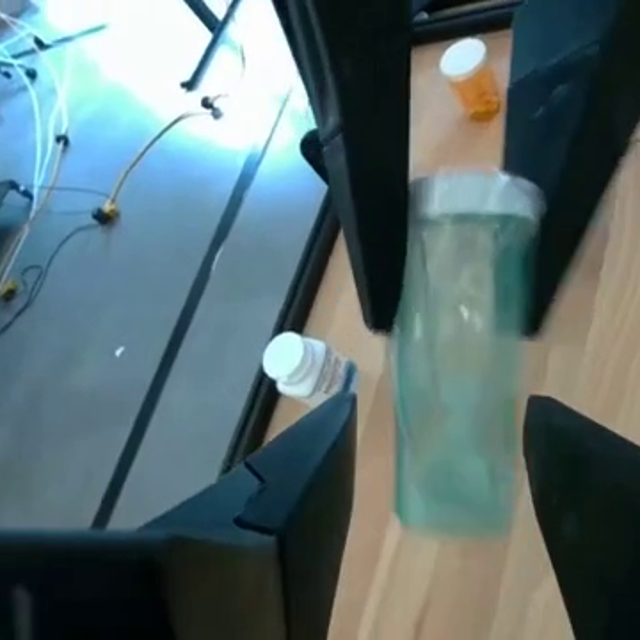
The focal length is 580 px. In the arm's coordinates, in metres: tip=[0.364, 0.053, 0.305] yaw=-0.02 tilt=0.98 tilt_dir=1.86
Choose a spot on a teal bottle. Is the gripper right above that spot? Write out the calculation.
Teal bottle: at (461, 372)
Where the gripper would land: (443, 426)
Error right in the picture ≈ 0.008 m
Error up in the picture ≈ 0.004 m
Picture right, in the arm's axes = (cos(yaw), sin(yaw)) = (cos(-0.02), sin(-0.02)) = (1.000, -0.020)
Picture up, in the arm's axes = (-sin(yaw), cos(yaw)) = (0.020, 1.000)
Move = error right · picture right + error up · picture up = 0.008 · (1.000, -0.020) + 0.004 · (0.020, 1.000) = (0.008, 0.004) m
Goal = tip + move = (0.364, 0.053) + (0.008, 0.004) = (0.372, 0.057) m
Length of the move = √(0.008² + 0.004²) = 0.009 m
Lined up (within 0.02 m)? 0.009 < 0.02, so yes
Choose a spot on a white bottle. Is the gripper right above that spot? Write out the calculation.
White bottle: at (306, 370)
Where the gripper would land: (443, 426)
Error right in the picture ≈ -0.190 m
Error up in the picture ≈ 0.167 m
Picture right, in the arm's axes = (cos(yaw), sin(yaw)) = (cos(-0.02), sin(-0.02)) = (1.000, -0.020)
Picture up, in the arm's axes = (-sin(yaw), cos(yaw)) = (0.020, 1.000)
Move = error right · picture right + error up · picture up = -0.190 · (1.000, -0.020) + 0.167 · (0.020, 1.000) = (-0.187, 0.171) m
Goal = tip + move = (0.364, 0.053) + (-0.187, 0.171) = (0.177, 0.224) m
Length of the move = √((-0.187)² + 0.171²) = 0.253 m
Lined up (within 0.02 m)? 0.253 ≥ 0.02, so no
